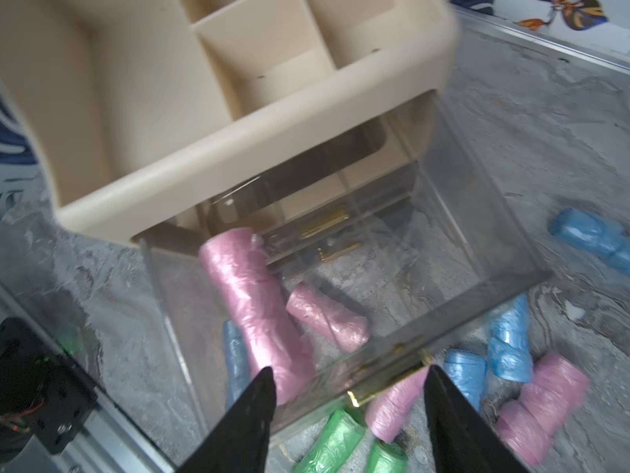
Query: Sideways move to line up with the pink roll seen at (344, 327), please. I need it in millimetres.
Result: 11 millimetres left.
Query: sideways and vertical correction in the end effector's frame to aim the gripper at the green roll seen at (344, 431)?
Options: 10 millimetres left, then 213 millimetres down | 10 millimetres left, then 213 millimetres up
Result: 10 millimetres left, then 213 millimetres down
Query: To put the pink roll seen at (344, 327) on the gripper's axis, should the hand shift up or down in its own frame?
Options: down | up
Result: down
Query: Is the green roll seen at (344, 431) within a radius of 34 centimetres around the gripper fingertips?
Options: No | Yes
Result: Yes
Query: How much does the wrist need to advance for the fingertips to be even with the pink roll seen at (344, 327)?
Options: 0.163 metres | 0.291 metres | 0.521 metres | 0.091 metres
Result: 0.163 metres
